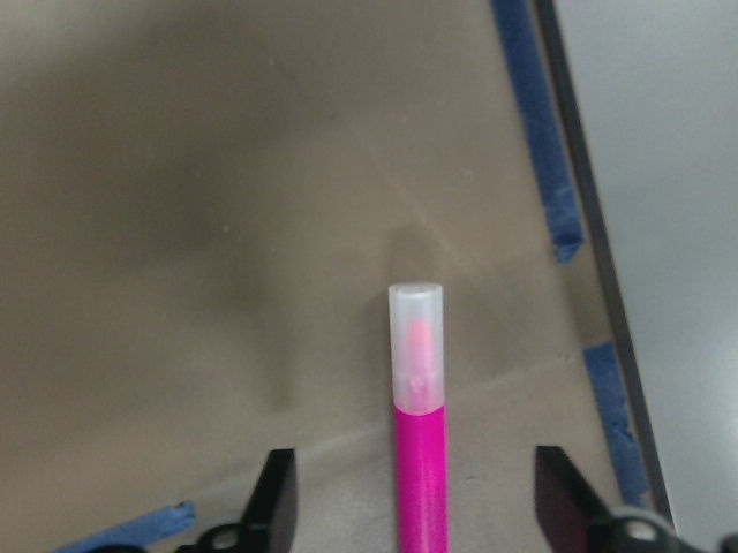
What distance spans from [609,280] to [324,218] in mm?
89

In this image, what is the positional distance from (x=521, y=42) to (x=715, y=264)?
90 millimetres

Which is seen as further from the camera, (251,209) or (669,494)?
(669,494)

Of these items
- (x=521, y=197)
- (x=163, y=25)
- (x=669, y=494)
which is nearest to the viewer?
(x=163, y=25)

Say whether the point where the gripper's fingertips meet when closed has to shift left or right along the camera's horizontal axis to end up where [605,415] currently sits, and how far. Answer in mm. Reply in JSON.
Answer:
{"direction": "right", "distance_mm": 65}

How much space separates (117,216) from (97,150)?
1.8cm

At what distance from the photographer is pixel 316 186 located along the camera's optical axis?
0.500 feet

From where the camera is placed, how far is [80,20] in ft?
0.45

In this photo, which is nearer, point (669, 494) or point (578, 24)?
point (578, 24)

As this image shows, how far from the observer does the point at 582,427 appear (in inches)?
7.02

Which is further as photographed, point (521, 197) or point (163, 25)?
point (521, 197)

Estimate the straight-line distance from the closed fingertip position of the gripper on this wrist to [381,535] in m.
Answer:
0.04

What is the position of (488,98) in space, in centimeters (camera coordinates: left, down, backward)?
(-3.3, -5.1, -15.2)

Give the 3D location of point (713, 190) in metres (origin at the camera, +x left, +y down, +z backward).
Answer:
(-0.102, -0.026, -0.159)

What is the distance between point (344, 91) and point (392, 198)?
0.107 feet

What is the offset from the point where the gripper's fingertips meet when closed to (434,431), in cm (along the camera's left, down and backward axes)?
(-0.7, -1.0, -0.5)

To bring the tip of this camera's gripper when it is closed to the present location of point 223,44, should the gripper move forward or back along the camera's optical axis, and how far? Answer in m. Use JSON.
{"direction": "back", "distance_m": 0.018}

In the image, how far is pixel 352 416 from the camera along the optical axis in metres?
0.17

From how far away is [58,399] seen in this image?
15.7 centimetres

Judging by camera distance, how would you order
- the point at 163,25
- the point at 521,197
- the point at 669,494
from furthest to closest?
the point at 669,494 > the point at 521,197 > the point at 163,25

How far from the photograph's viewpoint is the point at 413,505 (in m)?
0.17

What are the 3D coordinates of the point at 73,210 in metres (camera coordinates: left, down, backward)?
(0.082, -0.019, -0.146)

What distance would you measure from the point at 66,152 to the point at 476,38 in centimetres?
11.6

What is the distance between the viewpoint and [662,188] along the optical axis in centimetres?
15.8

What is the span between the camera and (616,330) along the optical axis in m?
0.17

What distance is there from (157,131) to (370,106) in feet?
0.19

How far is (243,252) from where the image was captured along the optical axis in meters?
0.15
